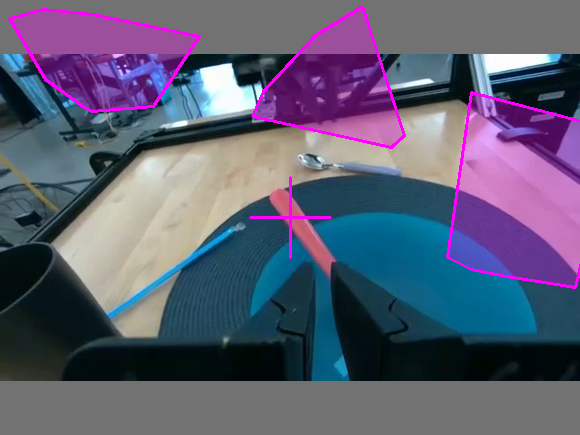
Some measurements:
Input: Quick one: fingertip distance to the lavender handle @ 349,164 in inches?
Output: 14.4
